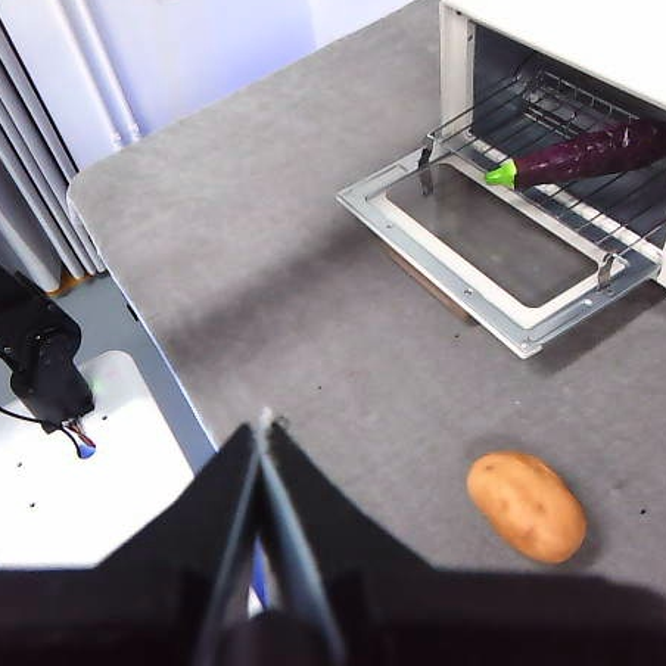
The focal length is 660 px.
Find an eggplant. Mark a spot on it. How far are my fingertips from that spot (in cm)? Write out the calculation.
Where the fingertips would meet: pixel (261, 438), depth: about 13.4 cm
Eggplant: pixel (591, 151), depth: about 61.2 cm
Ahead = object depth - fingertip depth = 61.2 - 13.4 = 47.8 cm
Right of the fingertips: about 30.2 cm
Down from the fingertips: about -17.2 cm
Straight-line distance = sqrt(ahead^2 + right^2 + down^2) = sqrt(47.8^2 + 30.2^2 + (-17.2)^2) = 59.1 cm
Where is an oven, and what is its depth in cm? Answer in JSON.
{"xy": [603, 18], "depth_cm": 58.1}
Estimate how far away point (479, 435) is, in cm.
58.3
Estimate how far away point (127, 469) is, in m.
0.632
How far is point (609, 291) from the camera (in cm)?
60.0
